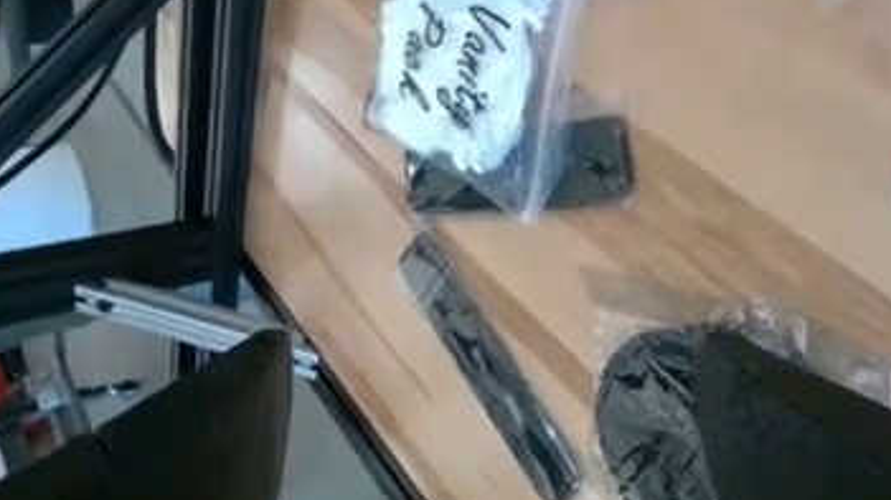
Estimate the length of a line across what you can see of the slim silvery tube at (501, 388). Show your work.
Physical span: about 12.7 cm
Edge pixels: (409, 244), (570, 496)
Span in the image = sqrt((570 - 409)^2 + (496 - 244)^2) = 299 px
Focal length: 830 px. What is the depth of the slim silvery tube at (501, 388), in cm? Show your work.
Depth = focal length * physical span / span in the image = 830 * 12.7 / 299 = 35.3 cm
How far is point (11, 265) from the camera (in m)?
0.468
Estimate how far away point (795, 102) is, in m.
0.211
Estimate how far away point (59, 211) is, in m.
4.000
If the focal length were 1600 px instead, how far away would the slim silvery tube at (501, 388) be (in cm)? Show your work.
Depth = focal length * physical span / span in the image = 1600 * 12.7 / 299 = 68.0 cm
